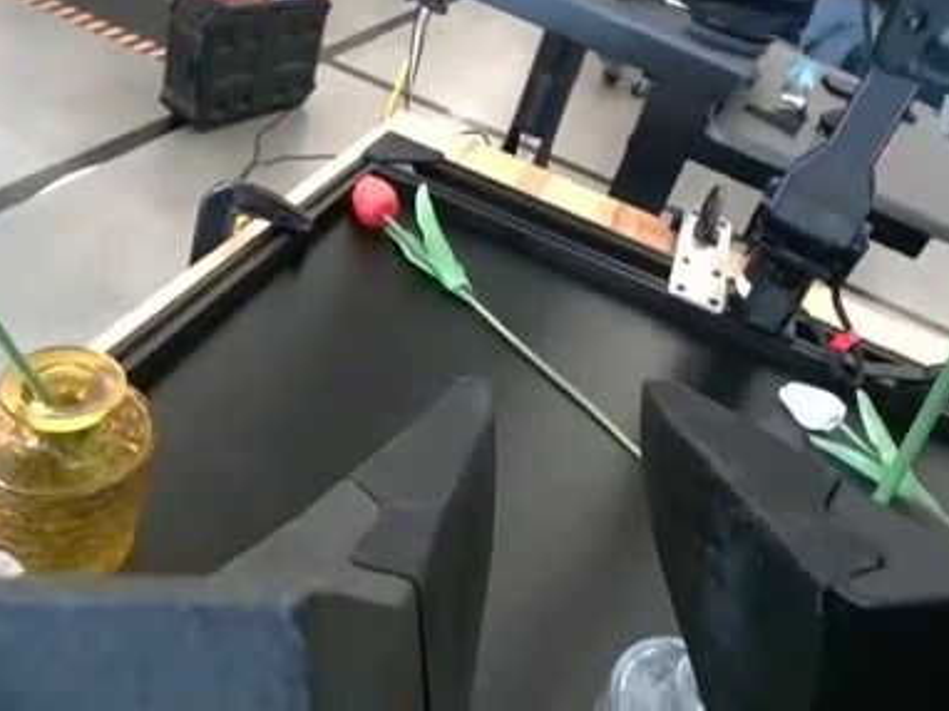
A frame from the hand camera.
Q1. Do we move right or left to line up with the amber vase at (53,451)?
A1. Left.

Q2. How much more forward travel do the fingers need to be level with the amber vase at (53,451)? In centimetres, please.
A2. Approximately 17.5 centimetres.

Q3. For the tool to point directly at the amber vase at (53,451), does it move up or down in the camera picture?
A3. Down.

